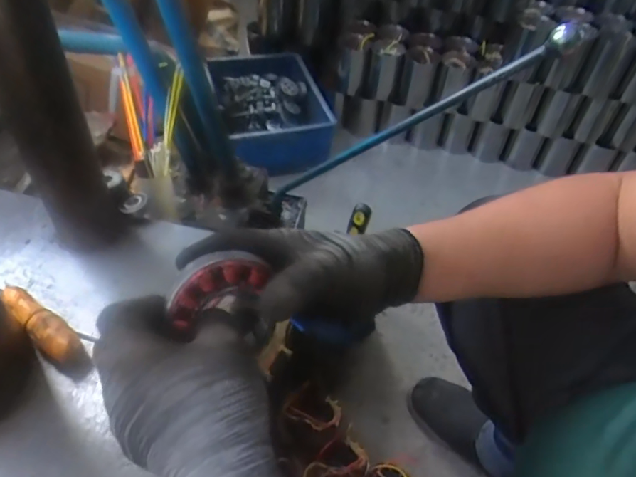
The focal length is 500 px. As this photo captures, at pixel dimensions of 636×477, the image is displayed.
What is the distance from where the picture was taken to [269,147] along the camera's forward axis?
1223mm

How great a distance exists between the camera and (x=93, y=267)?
0.535m

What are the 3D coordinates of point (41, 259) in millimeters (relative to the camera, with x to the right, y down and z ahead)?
(-296, 22, 533)

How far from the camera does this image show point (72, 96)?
17.72 inches

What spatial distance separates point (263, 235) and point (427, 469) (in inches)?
25.11

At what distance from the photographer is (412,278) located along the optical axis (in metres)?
0.395

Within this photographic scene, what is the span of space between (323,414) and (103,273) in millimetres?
449

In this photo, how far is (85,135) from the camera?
1.593ft

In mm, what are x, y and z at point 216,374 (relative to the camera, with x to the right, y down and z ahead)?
(-60, 80, 296)

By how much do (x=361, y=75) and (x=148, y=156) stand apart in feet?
2.793

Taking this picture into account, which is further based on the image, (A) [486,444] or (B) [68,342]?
(A) [486,444]

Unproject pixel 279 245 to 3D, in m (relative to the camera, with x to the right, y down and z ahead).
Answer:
(-0.028, 0.005, 0.367)

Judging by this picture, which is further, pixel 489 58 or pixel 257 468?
pixel 489 58

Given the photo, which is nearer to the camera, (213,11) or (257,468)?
(257,468)

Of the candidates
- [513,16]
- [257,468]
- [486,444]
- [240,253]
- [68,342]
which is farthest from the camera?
[513,16]

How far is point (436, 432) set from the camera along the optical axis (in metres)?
0.859

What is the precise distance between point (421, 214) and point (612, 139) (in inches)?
19.77

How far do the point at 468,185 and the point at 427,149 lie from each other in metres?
0.157

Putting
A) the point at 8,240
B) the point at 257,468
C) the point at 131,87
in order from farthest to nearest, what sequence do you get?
1. the point at 131,87
2. the point at 8,240
3. the point at 257,468

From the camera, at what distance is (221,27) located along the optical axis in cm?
149.3

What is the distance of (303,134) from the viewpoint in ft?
4.073

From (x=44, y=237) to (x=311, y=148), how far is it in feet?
2.614

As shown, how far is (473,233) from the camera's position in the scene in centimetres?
42.2
